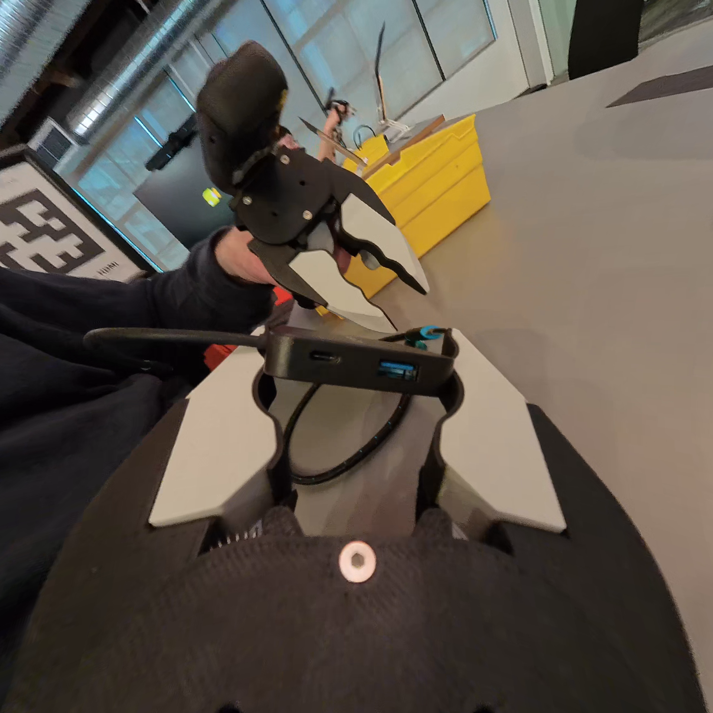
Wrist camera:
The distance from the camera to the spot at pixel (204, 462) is 2.8 in.
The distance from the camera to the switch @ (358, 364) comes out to 3.5 in.
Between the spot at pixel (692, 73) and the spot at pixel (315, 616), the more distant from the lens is the spot at pixel (692, 73).
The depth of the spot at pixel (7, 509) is 7.7 in.
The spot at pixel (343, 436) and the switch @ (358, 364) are 6.7 in apart.
